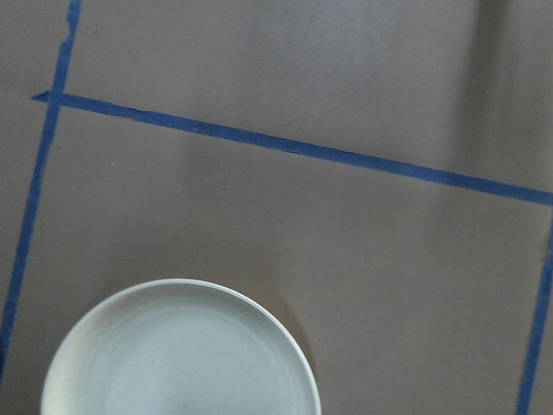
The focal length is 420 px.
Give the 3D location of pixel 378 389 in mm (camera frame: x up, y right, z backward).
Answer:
(-142, 80, -330)

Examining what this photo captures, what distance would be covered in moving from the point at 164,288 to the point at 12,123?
0.591 feet

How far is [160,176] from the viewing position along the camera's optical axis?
0.33 m

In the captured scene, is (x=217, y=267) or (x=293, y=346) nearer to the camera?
(x=293, y=346)

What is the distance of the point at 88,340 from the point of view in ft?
1.02

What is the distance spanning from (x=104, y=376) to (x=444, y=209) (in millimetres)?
290

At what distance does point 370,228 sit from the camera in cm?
32.9

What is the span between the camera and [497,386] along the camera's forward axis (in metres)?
0.33

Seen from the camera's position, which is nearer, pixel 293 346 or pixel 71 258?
pixel 293 346

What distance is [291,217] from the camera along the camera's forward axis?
1.084 feet

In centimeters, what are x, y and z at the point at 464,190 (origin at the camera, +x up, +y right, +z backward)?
(1.3, 14.6, -32.8)

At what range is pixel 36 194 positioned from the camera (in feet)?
1.09

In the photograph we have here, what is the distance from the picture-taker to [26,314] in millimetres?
334

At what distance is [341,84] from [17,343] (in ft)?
1.08

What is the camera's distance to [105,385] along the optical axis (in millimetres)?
319

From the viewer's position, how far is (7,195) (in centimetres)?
33.2

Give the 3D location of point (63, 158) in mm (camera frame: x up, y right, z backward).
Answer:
(39, -169, -331)

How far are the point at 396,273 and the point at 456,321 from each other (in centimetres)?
6.0

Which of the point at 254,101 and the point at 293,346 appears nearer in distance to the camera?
the point at 293,346

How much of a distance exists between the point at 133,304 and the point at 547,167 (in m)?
0.33

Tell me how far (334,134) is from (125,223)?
0.18m
